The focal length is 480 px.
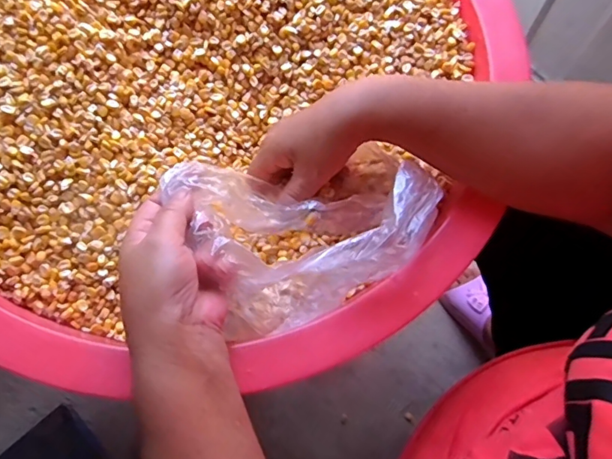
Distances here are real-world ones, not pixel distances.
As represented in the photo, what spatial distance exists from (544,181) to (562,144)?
0.028 meters

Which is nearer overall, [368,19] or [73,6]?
[73,6]

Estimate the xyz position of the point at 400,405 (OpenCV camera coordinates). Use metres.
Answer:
(0.152, 0.287, 0.794)

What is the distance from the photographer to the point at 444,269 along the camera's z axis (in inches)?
14.57

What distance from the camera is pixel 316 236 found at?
0.401 metres

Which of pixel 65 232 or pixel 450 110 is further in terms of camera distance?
pixel 65 232

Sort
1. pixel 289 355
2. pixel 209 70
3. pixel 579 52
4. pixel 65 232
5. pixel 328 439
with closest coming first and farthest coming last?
pixel 289 355 < pixel 65 232 < pixel 209 70 < pixel 328 439 < pixel 579 52

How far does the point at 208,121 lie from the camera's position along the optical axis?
45.5cm

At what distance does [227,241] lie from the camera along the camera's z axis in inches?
12.56

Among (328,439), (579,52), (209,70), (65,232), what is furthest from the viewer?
(579,52)

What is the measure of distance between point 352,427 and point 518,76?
0.579m

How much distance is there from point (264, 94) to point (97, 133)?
166mm

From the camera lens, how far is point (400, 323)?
350 millimetres

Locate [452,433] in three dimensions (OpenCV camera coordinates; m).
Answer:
(0.112, 0.156, 0.376)

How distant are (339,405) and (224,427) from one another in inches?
21.40

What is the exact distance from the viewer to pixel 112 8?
423 mm

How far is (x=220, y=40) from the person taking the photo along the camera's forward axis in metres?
0.459

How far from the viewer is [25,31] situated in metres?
0.390

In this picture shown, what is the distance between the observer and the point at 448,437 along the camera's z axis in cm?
37.7

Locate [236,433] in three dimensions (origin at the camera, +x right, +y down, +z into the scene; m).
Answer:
(-0.043, 0.125, 0.291)

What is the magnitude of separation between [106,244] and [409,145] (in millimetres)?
261

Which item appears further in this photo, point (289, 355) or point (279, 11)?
point (279, 11)

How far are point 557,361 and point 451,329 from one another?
0.471 metres
